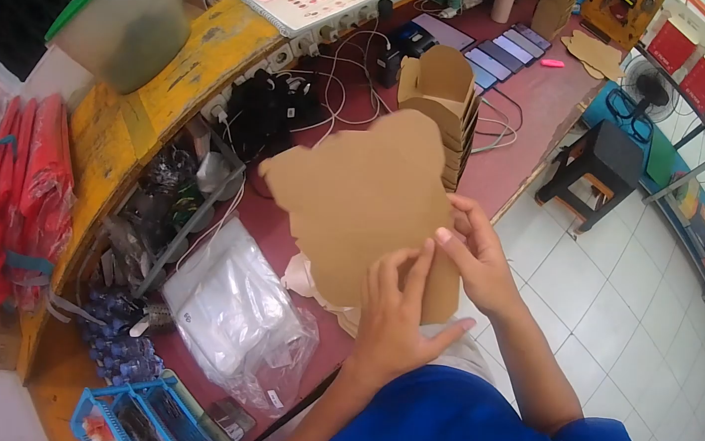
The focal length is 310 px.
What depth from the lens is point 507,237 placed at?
1438 millimetres

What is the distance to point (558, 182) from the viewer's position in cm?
129.9

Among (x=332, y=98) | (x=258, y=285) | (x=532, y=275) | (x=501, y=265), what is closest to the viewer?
(x=501, y=265)

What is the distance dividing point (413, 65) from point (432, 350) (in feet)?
1.348

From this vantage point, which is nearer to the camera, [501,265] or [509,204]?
[501,265]

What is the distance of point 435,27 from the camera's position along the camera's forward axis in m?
0.871

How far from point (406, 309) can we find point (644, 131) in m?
2.184

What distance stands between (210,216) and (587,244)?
1.715 metres

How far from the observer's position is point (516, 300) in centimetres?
28.6

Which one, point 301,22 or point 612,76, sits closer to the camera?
point 301,22

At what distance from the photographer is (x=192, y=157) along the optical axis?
76.9cm

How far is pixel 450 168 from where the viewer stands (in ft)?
1.738

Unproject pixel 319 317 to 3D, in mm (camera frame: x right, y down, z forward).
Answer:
(-80, 221, 681)

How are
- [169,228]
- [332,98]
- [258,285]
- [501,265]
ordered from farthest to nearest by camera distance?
[332,98] > [169,228] > [258,285] > [501,265]

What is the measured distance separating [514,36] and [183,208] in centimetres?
121.6

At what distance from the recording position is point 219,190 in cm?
73.8

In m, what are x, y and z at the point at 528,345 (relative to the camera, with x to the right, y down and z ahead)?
(0.195, 0.140, 0.279)

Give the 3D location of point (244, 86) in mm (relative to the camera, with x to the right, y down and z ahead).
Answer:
(-323, -390, 797)

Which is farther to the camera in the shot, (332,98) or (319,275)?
(332,98)

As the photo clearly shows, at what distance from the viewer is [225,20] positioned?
1.483 feet

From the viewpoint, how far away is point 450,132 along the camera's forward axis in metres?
0.439

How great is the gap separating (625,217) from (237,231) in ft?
6.502

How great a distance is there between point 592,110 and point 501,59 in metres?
1.132
